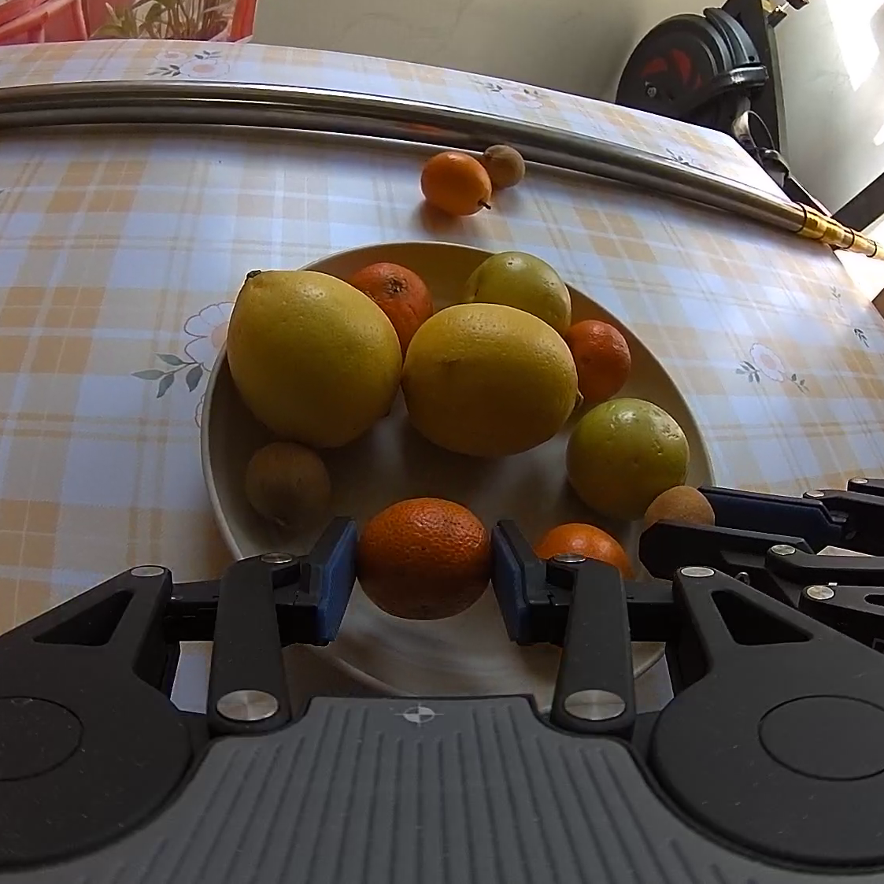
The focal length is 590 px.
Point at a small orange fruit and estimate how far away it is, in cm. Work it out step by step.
Location: (455, 182)
Edge pixels: (420, 183), (490, 183)
Span in pixels = 490 − 420 = 70 px
Actual span ≈ 3.8 cm
Distance from the camera = focal length × actual span / span in pixels = 590 × 3.8 / 70 = 32.0 cm
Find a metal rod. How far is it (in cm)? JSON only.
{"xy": [92, 104], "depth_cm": 28.3}
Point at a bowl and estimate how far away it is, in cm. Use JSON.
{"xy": [464, 654], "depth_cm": 17.0}
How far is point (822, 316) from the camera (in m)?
0.391
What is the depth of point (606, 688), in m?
0.063
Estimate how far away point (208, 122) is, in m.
0.313
